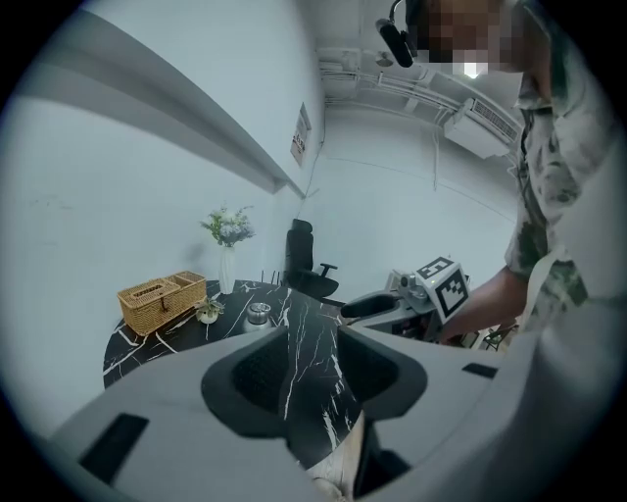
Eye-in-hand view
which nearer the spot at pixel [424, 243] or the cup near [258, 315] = The cup near [258, 315]
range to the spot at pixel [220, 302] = 0.53 metres
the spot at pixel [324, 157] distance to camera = 1.98 metres
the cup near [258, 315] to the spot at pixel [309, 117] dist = 1.93 metres
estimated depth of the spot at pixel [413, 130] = 1.68 metres
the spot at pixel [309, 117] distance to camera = 1.31 metres
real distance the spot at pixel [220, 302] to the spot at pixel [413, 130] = 3.13 metres
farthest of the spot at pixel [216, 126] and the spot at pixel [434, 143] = The spot at pixel [434, 143]
